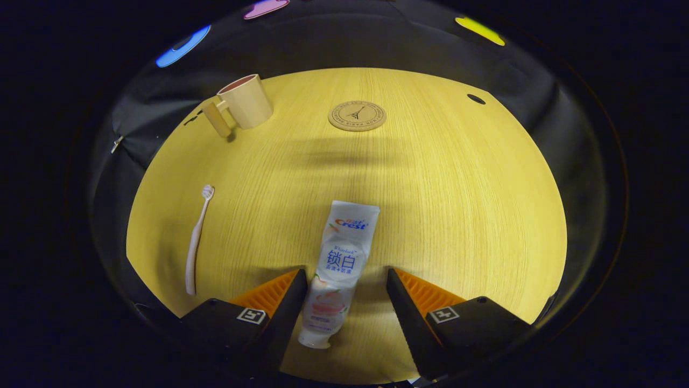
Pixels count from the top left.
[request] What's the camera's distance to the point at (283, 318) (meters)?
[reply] around 0.077 m
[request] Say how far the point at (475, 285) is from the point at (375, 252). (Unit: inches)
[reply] around 4.7 in
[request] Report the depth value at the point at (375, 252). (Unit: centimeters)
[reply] around 15.0 cm
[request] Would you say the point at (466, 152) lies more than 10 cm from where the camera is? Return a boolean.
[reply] true
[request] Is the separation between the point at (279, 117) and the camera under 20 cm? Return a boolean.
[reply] false
